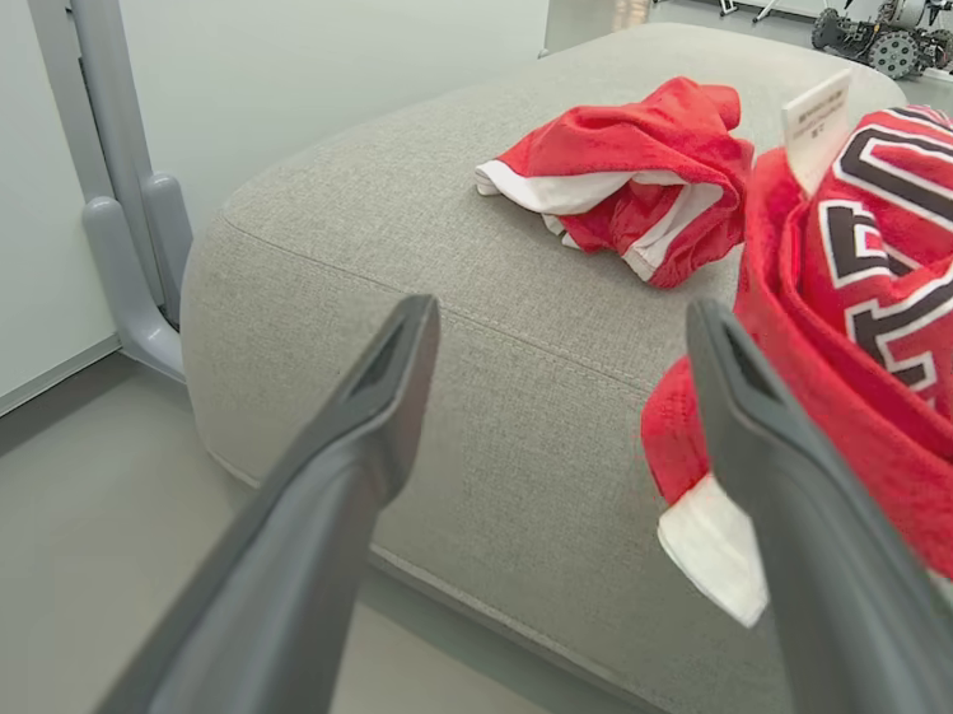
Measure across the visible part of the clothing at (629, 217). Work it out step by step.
Real size ≈ 10.4 cm
Endpoints: (597, 108), (648, 281)
Size in the image = sqrt((648 - 597)^2 + (281 - 108)^2) = 180 px
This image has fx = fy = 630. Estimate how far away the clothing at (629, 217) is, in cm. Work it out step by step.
Distance from the camera = focal length * real size / size in the image = 630 * 10.4 / 180 = 36.4 cm
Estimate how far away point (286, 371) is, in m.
0.416
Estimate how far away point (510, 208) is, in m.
0.435
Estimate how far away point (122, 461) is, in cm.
63.1
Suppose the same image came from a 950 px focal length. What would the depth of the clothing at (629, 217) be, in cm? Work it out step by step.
Distance from the camera = focal length * real size / size in the image = 950 * 10.4 / 180 = 54.9 cm
